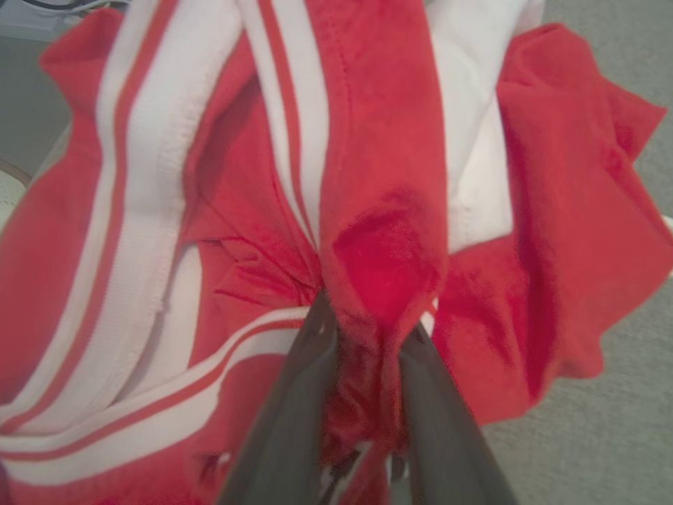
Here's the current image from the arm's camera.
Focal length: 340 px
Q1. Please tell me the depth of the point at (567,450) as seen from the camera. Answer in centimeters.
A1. Somewhere near 10 cm.

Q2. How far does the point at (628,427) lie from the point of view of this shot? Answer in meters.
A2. The depth is 0.10 m.

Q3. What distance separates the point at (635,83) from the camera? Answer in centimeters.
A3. Looks like 15 cm.

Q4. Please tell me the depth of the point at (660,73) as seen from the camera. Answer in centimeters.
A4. Looks like 15 cm.

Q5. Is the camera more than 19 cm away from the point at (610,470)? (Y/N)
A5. N

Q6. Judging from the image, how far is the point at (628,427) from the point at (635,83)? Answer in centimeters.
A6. That's roughly 15 cm.

